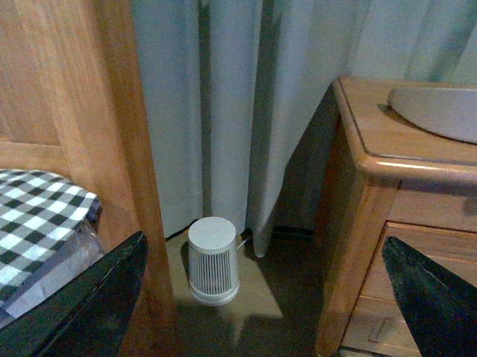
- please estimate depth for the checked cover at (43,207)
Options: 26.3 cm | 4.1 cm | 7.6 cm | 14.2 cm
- 26.3 cm
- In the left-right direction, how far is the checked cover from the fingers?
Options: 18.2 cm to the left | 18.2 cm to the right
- 18.2 cm to the left
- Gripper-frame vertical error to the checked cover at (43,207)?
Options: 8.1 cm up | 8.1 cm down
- 8.1 cm down
